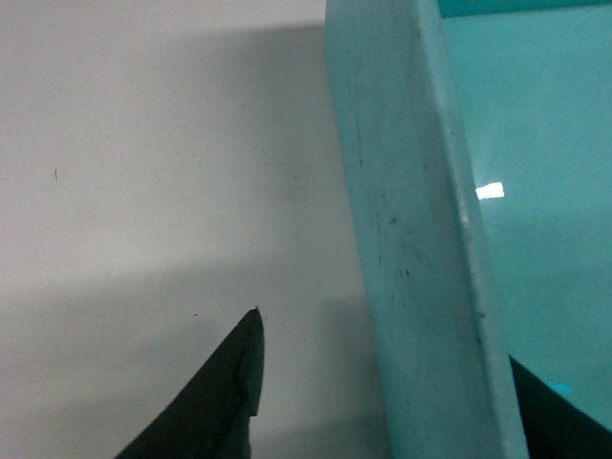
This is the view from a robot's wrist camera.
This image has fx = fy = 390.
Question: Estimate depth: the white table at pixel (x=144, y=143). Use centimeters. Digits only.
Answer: 14.6

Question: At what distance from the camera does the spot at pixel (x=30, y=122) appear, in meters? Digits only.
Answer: 0.143

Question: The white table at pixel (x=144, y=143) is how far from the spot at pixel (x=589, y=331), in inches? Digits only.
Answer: 7.6

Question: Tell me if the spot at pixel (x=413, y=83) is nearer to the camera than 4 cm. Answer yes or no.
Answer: No.

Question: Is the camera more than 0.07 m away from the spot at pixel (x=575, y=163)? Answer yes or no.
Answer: Yes.

